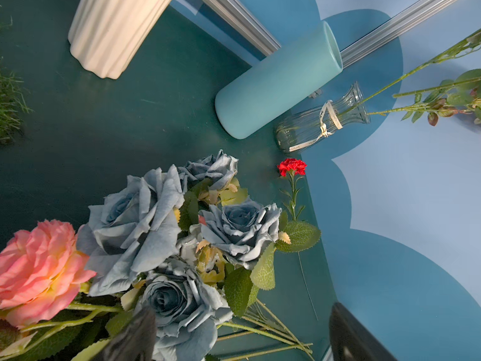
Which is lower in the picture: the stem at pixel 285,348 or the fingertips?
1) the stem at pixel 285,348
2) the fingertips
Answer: 1
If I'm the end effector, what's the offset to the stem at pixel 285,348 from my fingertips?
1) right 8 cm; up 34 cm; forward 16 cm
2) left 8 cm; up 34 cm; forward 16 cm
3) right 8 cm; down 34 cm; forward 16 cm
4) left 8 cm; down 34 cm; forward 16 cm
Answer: 3
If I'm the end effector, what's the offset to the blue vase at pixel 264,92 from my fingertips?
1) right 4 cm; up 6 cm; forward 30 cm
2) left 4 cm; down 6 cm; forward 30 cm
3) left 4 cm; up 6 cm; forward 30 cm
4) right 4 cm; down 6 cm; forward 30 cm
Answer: 1
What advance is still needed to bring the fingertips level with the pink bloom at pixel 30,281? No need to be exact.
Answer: 3 cm
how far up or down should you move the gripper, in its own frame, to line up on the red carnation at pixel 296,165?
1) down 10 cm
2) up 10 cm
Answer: 1
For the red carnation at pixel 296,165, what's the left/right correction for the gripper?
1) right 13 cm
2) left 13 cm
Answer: 1
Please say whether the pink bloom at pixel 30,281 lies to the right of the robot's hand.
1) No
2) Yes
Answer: 1
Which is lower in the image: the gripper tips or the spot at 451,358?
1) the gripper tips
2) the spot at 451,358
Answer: 2
